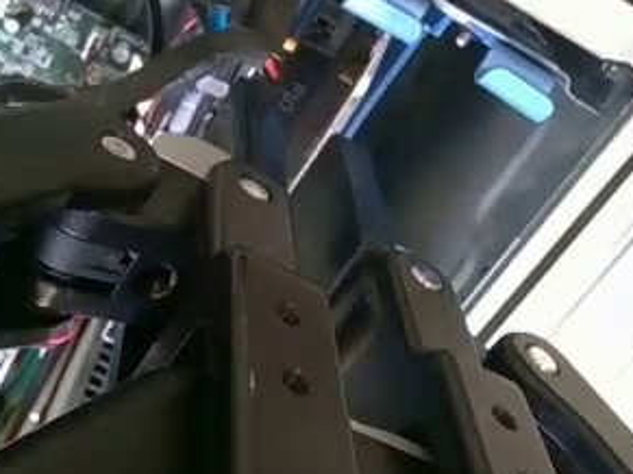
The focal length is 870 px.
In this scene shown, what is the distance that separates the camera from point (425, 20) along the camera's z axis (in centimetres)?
17.6

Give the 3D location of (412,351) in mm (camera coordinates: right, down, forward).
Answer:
(12, 14, 112)

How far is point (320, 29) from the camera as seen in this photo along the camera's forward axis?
17.7cm

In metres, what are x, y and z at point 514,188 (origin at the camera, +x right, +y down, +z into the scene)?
(0.047, -0.012, 0.211)

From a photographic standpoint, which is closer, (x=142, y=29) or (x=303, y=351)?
(x=303, y=351)

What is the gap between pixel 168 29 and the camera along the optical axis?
29.5cm

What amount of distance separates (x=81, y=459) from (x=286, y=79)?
0.396 feet

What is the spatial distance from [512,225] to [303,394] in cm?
12.6

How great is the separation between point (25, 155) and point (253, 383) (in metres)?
0.040

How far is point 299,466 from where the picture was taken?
7.5cm

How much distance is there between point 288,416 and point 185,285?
0.034m

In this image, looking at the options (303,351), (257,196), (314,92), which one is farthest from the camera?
(314,92)

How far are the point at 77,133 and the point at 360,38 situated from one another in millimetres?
87

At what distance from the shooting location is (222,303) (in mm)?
95

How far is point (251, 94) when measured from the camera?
15.6cm

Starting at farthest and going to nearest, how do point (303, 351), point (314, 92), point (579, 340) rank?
point (579, 340), point (314, 92), point (303, 351)

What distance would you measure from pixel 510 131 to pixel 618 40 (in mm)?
63

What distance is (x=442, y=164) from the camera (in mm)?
237

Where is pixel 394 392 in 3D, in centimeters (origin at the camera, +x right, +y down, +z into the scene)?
(1.0, 1.9, 11.0)

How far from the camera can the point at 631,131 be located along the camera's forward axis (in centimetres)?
17.1

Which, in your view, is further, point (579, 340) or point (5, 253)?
point (579, 340)

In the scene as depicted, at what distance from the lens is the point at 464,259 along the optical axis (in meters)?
0.222

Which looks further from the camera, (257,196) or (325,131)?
(325,131)
